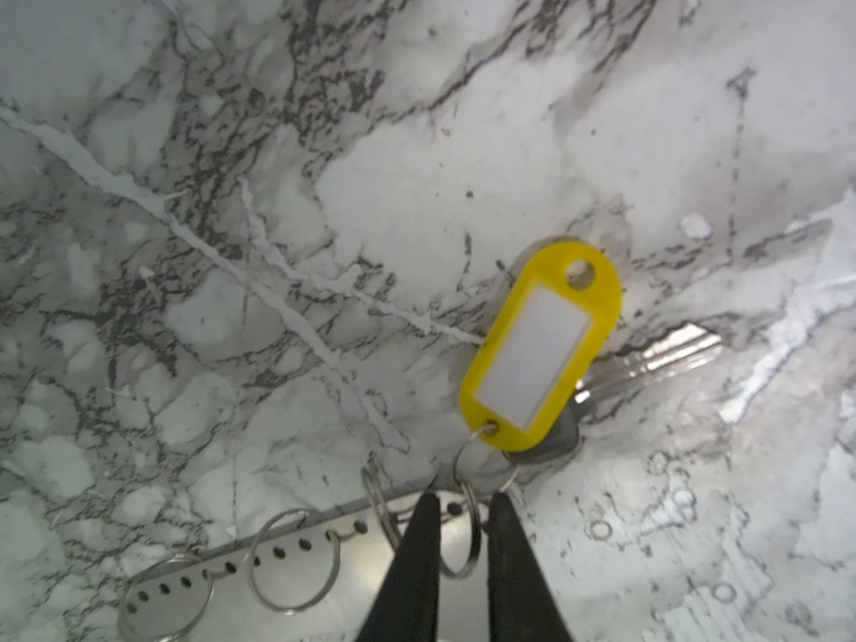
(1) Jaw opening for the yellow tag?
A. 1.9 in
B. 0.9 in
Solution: B. 0.9 in
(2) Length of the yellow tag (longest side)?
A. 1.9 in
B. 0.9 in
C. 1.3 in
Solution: A. 1.9 in
